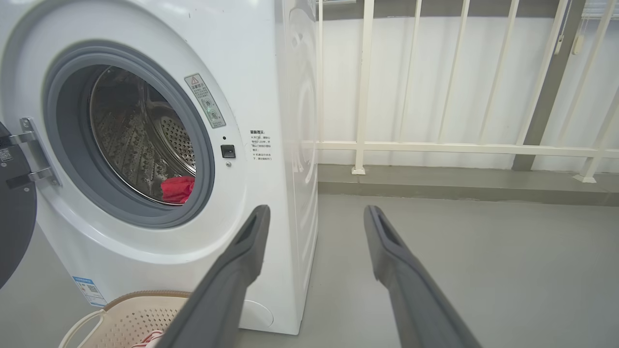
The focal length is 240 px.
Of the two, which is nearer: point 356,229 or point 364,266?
point 364,266

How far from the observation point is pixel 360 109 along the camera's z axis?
3.767ft

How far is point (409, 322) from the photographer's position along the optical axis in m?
0.06

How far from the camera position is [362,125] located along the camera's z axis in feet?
3.87

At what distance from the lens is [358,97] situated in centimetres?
119.9

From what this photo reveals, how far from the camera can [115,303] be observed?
0.51 meters

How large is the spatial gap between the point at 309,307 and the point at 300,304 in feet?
0.38

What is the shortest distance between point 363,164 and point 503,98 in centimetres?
75.1

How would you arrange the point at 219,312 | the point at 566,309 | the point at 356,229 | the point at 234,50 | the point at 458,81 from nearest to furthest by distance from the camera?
the point at 219,312 → the point at 234,50 → the point at 566,309 → the point at 356,229 → the point at 458,81

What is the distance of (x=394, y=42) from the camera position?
1096 millimetres

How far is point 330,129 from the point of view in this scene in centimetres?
129.4

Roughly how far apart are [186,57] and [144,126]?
21.54 inches

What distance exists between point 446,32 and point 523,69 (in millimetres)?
417

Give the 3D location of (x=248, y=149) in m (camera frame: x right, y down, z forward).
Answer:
(-0.089, -0.065, 0.359)

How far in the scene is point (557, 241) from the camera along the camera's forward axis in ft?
2.74

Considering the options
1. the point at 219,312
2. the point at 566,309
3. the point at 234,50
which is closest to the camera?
the point at 219,312

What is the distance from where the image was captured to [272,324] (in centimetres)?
54.5

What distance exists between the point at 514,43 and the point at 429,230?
95.9cm

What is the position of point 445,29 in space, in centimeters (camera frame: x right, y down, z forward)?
(61.9, -73.1, 103.8)

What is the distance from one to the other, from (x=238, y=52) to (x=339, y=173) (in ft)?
3.37

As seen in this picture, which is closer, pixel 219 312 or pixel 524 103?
pixel 219 312

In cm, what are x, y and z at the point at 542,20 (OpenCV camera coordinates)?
(104.3, -76.2, 97.2)
